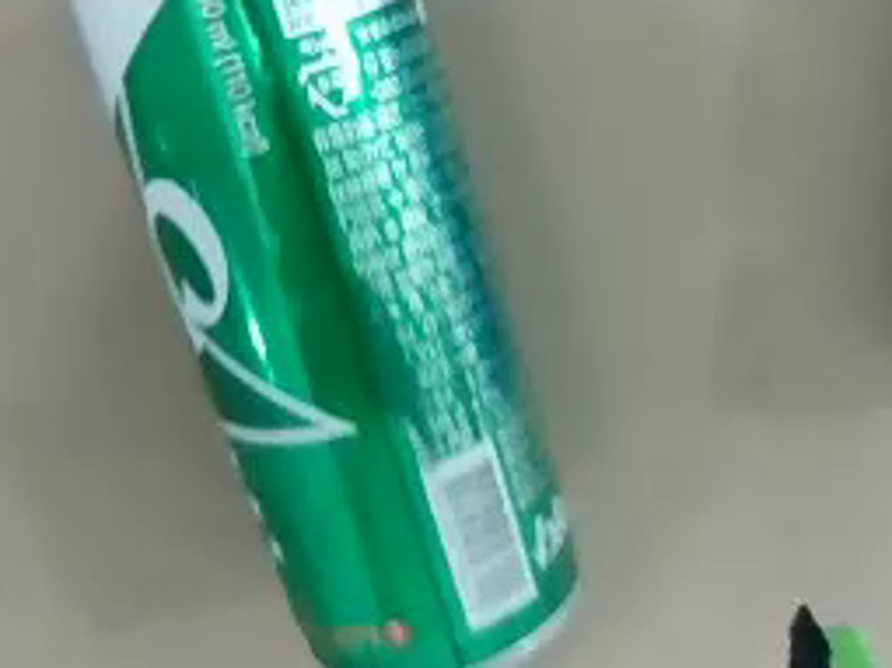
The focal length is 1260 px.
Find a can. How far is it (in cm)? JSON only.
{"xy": [250, 12], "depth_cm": 17.4}
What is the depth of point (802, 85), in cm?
23.8
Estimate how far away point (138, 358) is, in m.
0.235
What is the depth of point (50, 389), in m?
0.234
